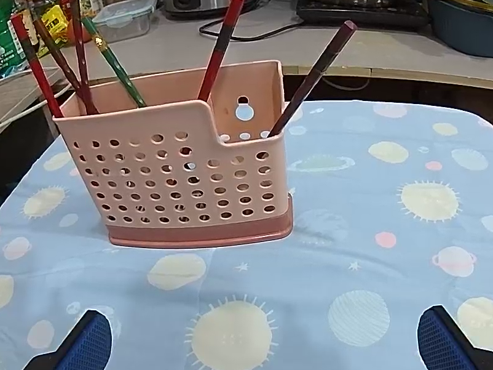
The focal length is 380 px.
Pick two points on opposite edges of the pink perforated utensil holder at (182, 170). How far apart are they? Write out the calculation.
Real span ~ 15.9 cm
Edges: (165, 72), (186, 247)
Span in pixels = sqrt((186 - 165)**2 + (247 - 72)**2) = 176 px
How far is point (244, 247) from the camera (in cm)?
34.3
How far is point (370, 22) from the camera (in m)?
0.698
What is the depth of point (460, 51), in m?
0.625
